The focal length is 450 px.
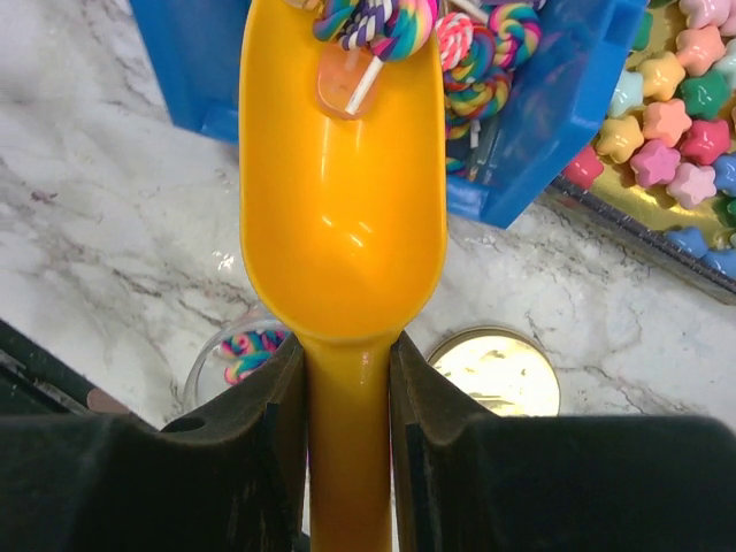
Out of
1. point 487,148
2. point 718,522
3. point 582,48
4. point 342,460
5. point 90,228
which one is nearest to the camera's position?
point 718,522

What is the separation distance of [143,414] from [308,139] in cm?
21.8

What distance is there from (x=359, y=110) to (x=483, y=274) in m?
0.146

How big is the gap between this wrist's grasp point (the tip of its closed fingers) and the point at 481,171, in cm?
11.8

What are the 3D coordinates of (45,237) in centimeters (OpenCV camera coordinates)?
(-18.6, -2.4, 25.5)

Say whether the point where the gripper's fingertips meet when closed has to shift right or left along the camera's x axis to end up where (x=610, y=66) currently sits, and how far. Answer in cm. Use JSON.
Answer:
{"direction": "right", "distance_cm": 7.7}

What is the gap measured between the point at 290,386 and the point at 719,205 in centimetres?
26.7

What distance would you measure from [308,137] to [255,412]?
93 mm

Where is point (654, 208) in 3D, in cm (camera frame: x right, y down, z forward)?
(15.7, -3.9, 24.8)

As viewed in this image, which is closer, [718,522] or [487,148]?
[718,522]

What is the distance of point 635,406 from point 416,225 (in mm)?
223

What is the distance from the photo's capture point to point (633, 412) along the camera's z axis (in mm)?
274

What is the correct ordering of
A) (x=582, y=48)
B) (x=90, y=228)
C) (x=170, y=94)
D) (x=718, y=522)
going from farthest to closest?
(x=90, y=228), (x=170, y=94), (x=582, y=48), (x=718, y=522)

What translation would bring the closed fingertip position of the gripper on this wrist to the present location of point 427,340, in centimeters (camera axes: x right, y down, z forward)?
(3.8, 1.7, 11.7)

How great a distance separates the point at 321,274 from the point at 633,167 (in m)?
0.190

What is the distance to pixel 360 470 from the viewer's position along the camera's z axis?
0.390 feet

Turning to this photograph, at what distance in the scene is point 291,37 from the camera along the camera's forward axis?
135 mm

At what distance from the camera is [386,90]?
0.139m

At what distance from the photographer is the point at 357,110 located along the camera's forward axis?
0.458 ft

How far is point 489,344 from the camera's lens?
0.839 feet

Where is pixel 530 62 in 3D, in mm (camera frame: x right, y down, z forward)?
(68, -92, 190)

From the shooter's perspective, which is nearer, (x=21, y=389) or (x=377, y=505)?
(x=377, y=505)

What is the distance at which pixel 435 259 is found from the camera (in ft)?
0.422

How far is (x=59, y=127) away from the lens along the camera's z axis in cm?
24.4

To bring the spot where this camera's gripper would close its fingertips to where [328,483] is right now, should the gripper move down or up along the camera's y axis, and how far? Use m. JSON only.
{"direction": "down", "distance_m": 0.035}

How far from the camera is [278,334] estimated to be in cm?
22.4

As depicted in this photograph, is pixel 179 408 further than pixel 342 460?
Yes
